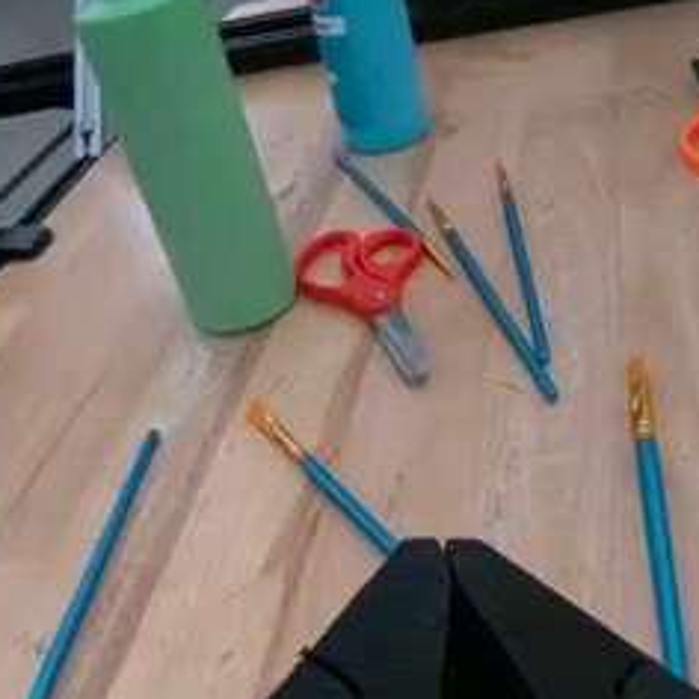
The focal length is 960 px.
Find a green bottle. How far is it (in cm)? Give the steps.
Position in the image: (146, 22)
Edge pixels: (120, 138), (238, 98)
Apparent span = √((238 − 120)² + (138 − 98)²) = 125 px
Physical span ≈ 4.7 cm
Depth = focal length × physical span / apparent span = 960 × 4.7 / 125 = 36.1 cm
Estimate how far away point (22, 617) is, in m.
0.304
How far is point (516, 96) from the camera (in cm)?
53.7
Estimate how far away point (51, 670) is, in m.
0.280
